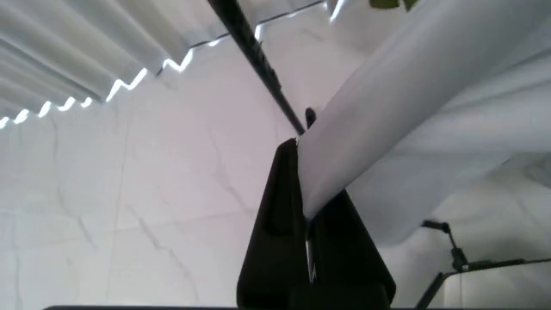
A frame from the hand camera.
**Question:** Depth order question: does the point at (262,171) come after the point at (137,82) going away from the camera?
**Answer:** no

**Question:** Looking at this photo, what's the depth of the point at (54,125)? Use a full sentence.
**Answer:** The distance from the camera to the point at (54,125) is 5.4 ft.

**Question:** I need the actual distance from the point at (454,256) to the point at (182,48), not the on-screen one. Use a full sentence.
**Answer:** From the point at (454,256) to the point at (182,48) it is 4.7 ft.

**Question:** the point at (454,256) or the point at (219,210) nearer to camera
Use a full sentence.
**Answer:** Between the point at (454,256) and the point at (219,210), the lens is nearest to the point at (454,256).

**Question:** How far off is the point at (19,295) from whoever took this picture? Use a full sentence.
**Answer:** Looking through the camera, the point at (19,295) is about 4.1 ft away.

